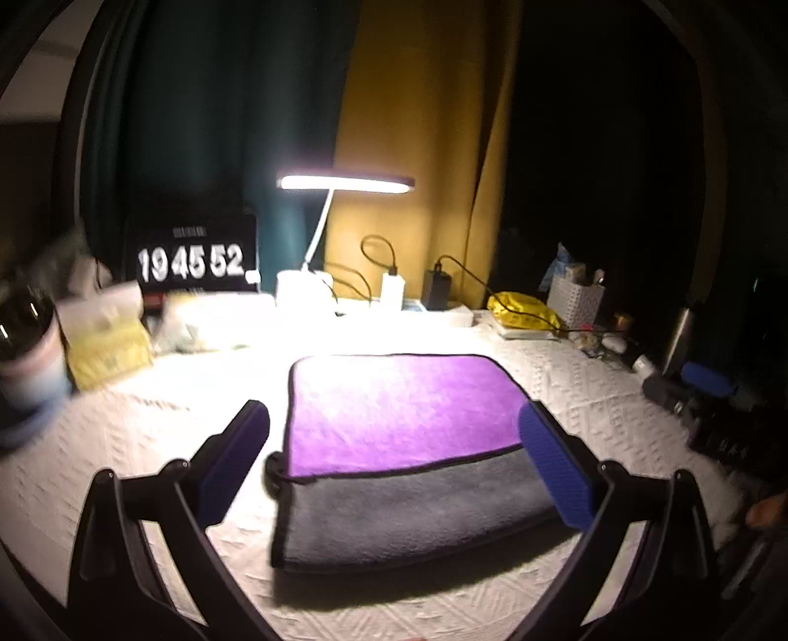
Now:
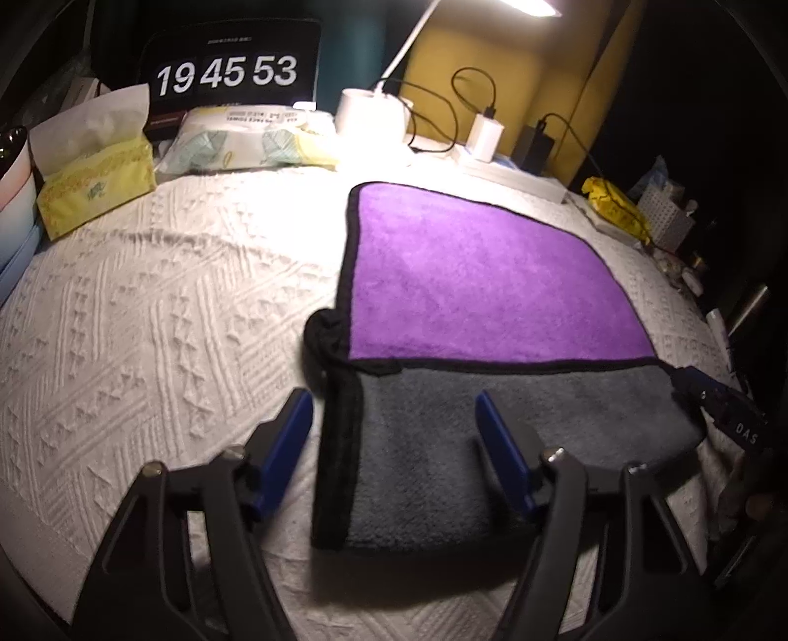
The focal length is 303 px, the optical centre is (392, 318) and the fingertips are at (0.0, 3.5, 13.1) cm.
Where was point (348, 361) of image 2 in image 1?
[287, 477]
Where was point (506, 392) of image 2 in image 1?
[386, 487]
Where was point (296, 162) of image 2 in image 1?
[249, 343]
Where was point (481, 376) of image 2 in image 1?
[369, 479]
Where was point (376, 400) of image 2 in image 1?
[302, 495]
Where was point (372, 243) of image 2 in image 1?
[303, 406]
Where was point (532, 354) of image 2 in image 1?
[414, 461]
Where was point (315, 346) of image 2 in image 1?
[270, 471]
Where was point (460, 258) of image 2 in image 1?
[364, 405]
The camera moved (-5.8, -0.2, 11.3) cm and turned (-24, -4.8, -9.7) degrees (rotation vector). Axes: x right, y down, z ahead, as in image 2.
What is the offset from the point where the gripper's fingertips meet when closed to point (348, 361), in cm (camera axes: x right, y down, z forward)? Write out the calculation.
Same point in image 1: (287, 477)
Lens distortion: too large to triangulate
Depth by eye ≈ 13.6 cm
Right of the camera = (x − centre x) × depth ÷ focal length = (348 − 392) × 13.6 ÷ 303 = -2.0 cm
Down from the camera = (y − centre y) × depth ÷ focal length = (361 − 318) × 13.6 ÷ 303 = 1.9 cm
From the fingertips = (right, down, depth) − fingertips = (-2.0, 1.9, 13.6) − (0.0, 3.5, 13.1) = (-2.0, -1.6, 0.5) cm
Between the fingers? maybe
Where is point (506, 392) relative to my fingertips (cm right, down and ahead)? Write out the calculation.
Same point in image 1: (386, 487)
Lens distortion: too large to triangulate
Depth by eye ≈ 14.5 cm
Right of the camera ≈ 5.9 cm
Down from the camera ≈ 3.8 cm
From the fingertips = (right, down, depth) − fingertips = (5.9, 3.8, 14.5) − (0.0, 3.5, 13.1) = (5.9, 0.3, 1.4) cm
Between the fingers? no
